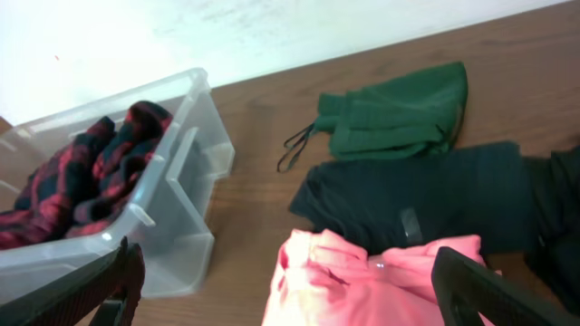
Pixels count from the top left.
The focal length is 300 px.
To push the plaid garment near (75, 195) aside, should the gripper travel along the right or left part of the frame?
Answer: Left
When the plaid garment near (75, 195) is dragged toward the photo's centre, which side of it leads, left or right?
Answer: Right
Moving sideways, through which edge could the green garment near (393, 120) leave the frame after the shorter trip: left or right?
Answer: Right
